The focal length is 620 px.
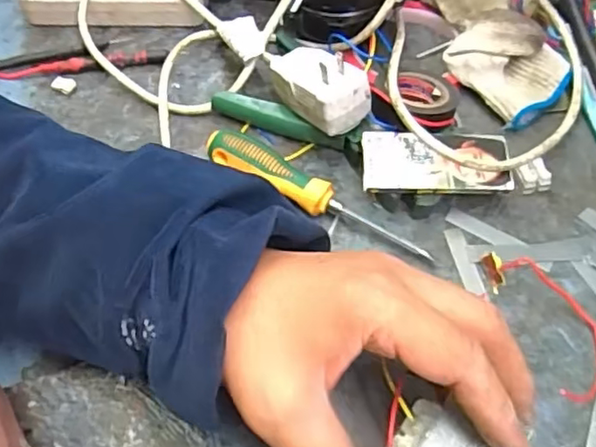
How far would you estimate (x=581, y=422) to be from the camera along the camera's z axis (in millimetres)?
337

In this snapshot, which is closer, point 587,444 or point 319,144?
point 587,444

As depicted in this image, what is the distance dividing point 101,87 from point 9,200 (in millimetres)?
177

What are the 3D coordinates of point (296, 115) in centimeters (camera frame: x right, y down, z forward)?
(-0.2, -7.3, 41.2)

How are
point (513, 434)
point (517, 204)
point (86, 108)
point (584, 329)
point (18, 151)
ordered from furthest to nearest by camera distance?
point (86, 108), point (517, 204), point (584, 329), point (18, 151), point (513, 434)

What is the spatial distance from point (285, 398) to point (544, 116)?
29.0 centimetres

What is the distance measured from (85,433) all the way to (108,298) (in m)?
0.084

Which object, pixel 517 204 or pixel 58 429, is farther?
pixel 517 204

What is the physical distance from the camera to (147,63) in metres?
0.465

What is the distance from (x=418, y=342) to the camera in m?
0.253

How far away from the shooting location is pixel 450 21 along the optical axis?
0.469 meters

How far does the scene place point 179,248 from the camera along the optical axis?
277mm

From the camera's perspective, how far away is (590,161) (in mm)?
420

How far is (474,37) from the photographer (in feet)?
1.443

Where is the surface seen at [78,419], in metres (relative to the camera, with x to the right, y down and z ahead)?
(-0.112, 0.098, 0.322)

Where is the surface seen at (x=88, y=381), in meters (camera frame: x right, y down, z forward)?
(-0.111, 0.082, 0.331)

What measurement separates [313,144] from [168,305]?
19.1 centimetres

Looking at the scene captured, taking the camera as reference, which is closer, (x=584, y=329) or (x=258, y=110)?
(x=584, y=329)

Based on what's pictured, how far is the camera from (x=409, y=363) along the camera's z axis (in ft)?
0.838

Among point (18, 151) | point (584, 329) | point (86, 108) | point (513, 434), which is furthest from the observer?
point (86, 108)

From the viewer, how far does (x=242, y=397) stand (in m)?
0.264

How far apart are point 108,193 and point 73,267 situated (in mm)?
38

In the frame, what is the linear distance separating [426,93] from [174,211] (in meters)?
0.217
